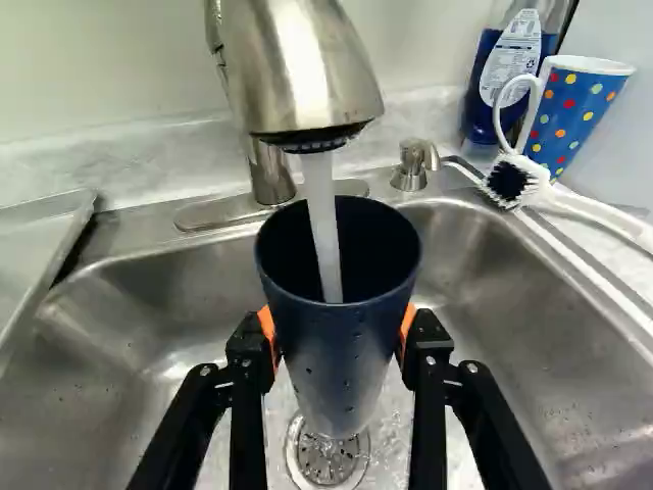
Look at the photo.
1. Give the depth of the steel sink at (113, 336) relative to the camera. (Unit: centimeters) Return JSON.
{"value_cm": 30.1}
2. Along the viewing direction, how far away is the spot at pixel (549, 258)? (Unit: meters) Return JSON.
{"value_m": 0.256}
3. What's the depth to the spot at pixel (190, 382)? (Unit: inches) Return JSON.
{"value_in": 4.4}
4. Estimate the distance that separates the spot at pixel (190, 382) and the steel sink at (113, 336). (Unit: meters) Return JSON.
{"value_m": 0.287}
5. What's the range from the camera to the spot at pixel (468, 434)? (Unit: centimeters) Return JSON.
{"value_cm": 11.1}
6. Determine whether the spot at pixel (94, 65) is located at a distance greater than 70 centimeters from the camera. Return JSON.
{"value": false}
